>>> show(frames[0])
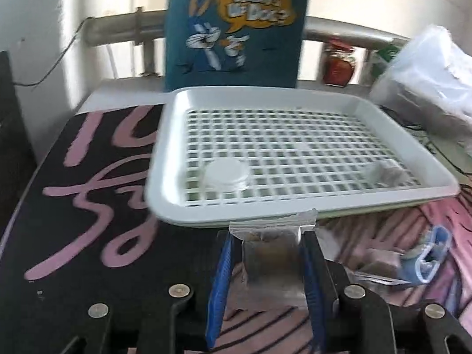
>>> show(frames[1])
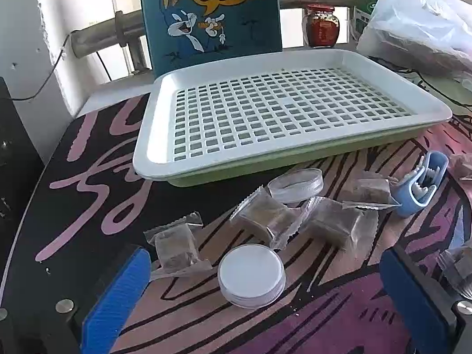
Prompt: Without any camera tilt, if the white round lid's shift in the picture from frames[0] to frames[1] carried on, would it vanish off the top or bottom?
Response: bottom

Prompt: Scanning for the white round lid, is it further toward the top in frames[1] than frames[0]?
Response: no

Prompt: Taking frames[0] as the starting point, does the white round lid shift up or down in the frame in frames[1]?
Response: down

